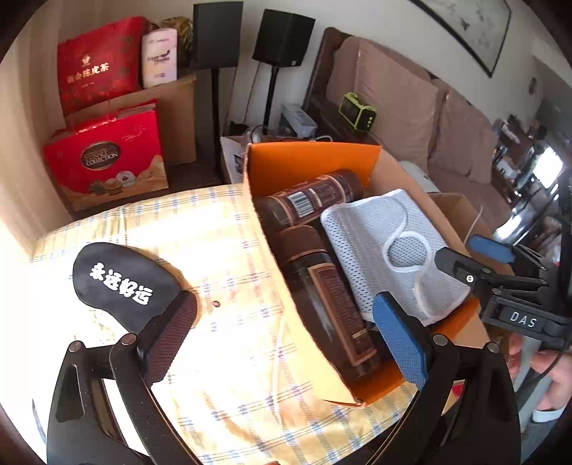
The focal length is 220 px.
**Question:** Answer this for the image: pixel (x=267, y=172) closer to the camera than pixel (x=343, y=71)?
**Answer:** yep

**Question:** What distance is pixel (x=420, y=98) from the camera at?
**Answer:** about 29.4 in

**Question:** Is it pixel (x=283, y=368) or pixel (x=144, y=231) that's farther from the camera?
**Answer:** pixel (x=144, y=231)

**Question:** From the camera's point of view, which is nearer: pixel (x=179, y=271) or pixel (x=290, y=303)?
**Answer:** pixel (x=290, y=303)

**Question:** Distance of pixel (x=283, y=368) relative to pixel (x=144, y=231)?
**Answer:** about 9.7 in

